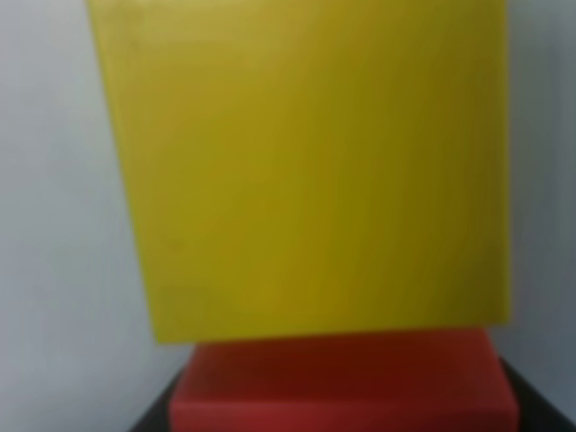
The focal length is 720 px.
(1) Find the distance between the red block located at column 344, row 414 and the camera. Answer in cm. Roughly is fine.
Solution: It's 9 cm away.
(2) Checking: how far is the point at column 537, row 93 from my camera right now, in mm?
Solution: The depth is 107 mm.
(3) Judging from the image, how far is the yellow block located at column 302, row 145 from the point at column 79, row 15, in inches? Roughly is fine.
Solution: Looks like 2 in.
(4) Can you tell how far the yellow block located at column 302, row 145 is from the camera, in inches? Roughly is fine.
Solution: Its depth is about 3 in.
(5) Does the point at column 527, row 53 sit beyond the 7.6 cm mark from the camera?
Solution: yes
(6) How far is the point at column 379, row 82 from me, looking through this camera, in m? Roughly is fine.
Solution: Close to 0.07 m.
